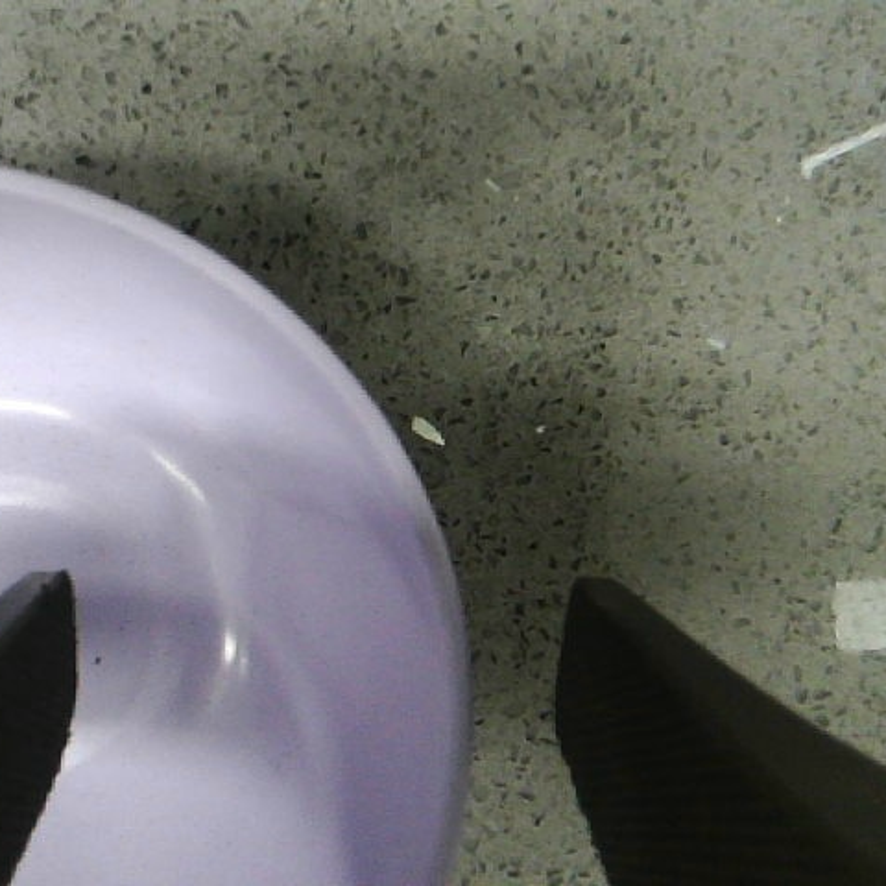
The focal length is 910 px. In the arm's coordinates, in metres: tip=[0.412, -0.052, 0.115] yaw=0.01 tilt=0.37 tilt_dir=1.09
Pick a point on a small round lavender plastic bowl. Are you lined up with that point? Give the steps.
Small round lavender plastic bowl: at (4, 379)
Going straight down, the gripper lands at: (301, 607)
Offset right in the picture ≈ -0.045 m
Offset up in the picture ≈ 0.033 m
Picture right, in the arm's axes = (cos(yaw), sin(yaw)) = (cos(0.01), sin(0.01)) = (1.000, 0.010)
Picture up, in the arm's axes = (-sin(yaw), cos(yaw)) = (-0.010, 1.000)
Move = offset right × picture right + offset up × picture up = -0.045 × (1.000, 0.010) + 0.033 × (-0.010, 1.000) = (-0.045, 0.033) m
Goal = tip + move = (0.412, -0.052) + (-0.045, 0.033) = (0.367, -0.019) m
Length of the move = √((-0.045)² + 0.033²) = 0.056 m
Lined up (within 0.02 m)? 0.056 ≥ 0.02, so no
